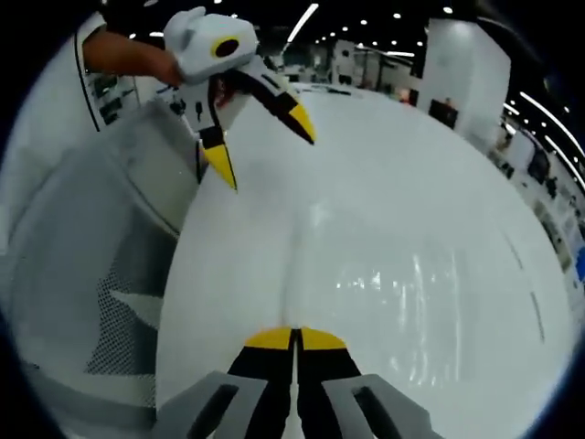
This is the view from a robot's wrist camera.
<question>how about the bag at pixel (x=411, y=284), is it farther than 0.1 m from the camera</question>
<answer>yes</answer>
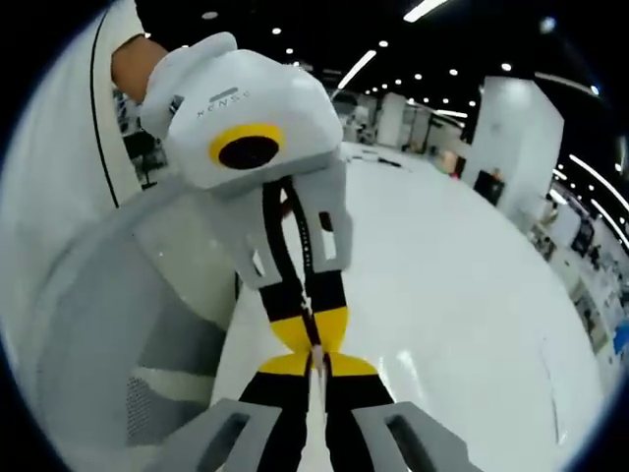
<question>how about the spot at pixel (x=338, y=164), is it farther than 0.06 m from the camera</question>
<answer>yes</answer>
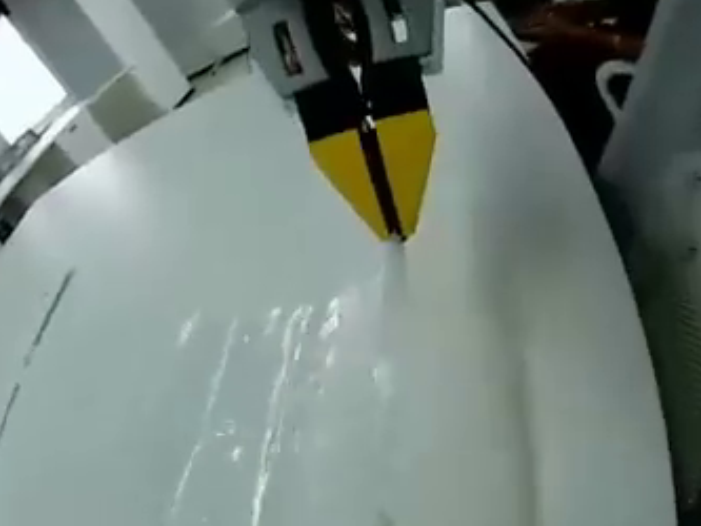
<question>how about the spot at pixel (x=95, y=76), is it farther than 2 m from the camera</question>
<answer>yes</answer>
